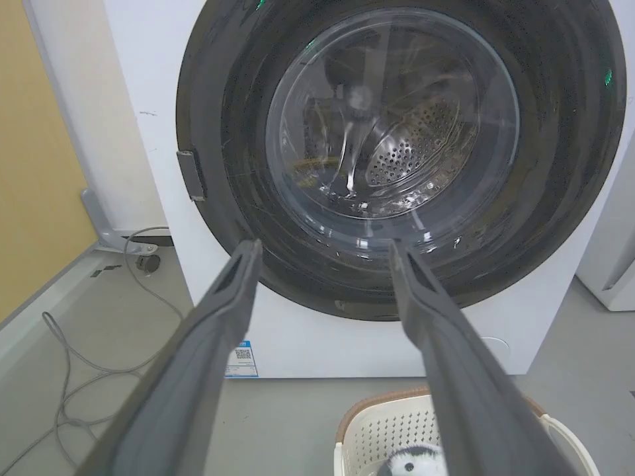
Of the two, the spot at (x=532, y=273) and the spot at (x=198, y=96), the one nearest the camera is the spot at (x=198, y=96).
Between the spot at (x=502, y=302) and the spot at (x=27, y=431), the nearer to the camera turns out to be the spot at (x=502, y=302).
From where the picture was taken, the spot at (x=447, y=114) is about 396 mm away.
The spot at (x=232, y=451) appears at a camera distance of 563 mm.
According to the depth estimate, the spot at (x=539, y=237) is 391 mm from the camera.
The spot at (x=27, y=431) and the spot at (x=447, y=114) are 922 mm apart.
